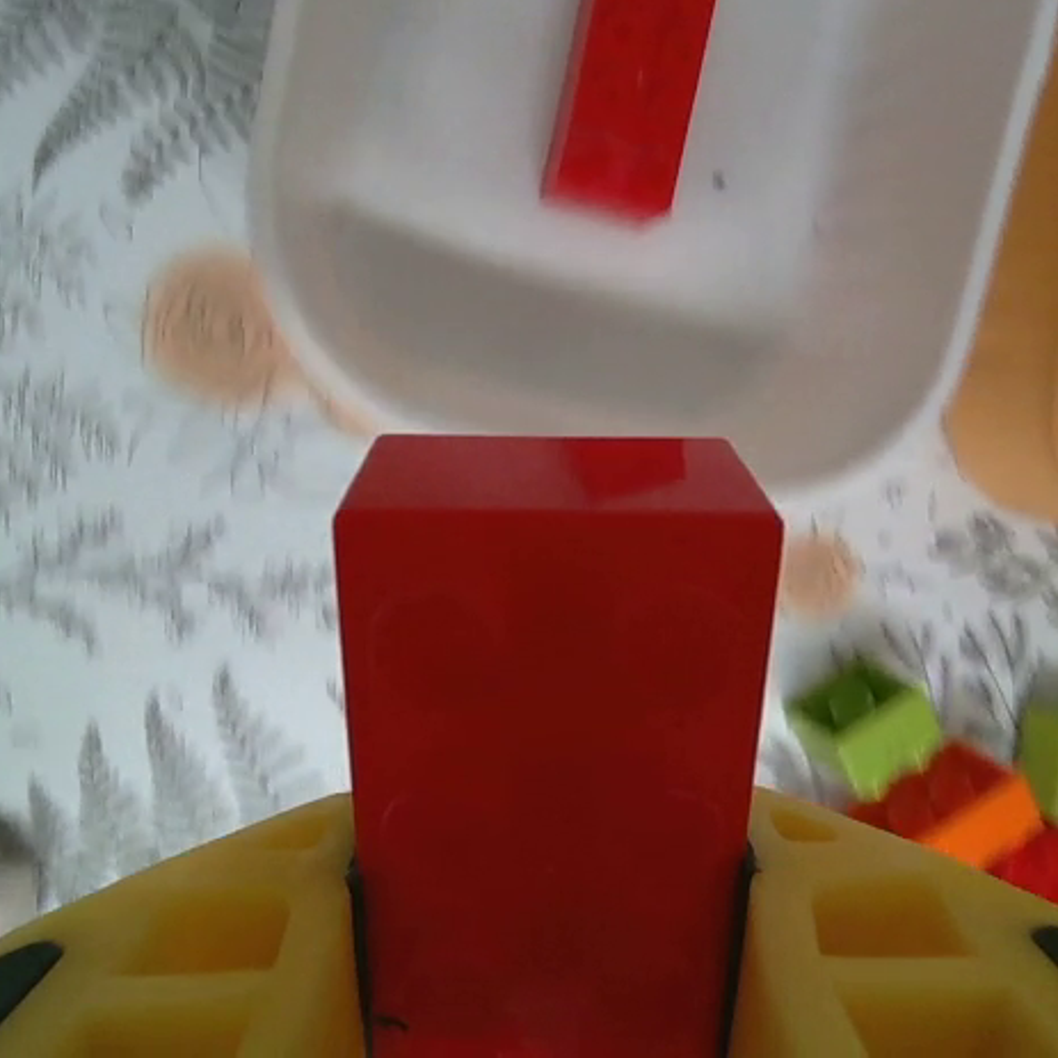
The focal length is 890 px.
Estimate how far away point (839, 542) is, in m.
0.280
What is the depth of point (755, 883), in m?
0.070
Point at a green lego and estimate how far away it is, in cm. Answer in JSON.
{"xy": [867, 725], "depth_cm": 25.4}
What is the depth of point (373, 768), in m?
0.069
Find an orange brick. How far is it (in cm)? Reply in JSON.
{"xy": [967, 807], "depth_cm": 26.8}
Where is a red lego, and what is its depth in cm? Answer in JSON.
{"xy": [551, 864], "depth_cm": 7.2}
